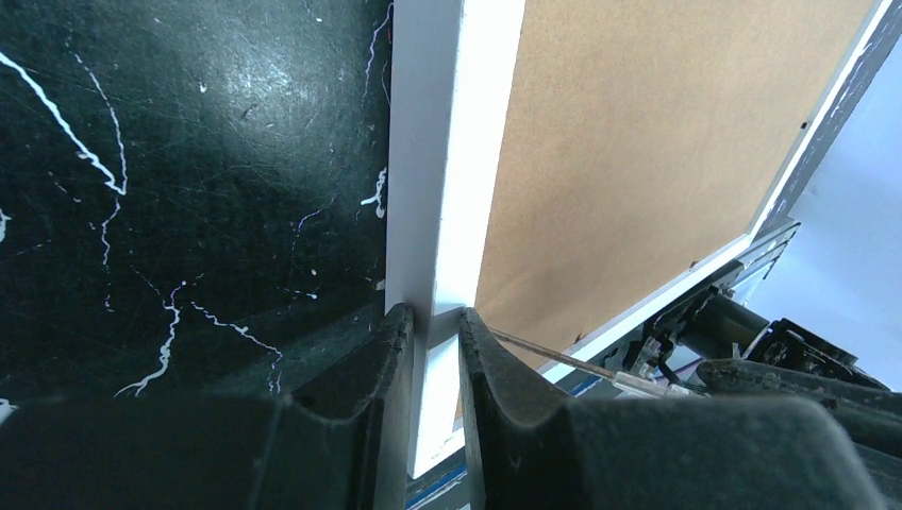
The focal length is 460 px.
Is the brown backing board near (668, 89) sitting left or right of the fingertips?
right
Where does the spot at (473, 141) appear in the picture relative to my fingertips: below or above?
above
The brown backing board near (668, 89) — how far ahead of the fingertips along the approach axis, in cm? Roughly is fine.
8
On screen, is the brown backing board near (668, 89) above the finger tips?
yes
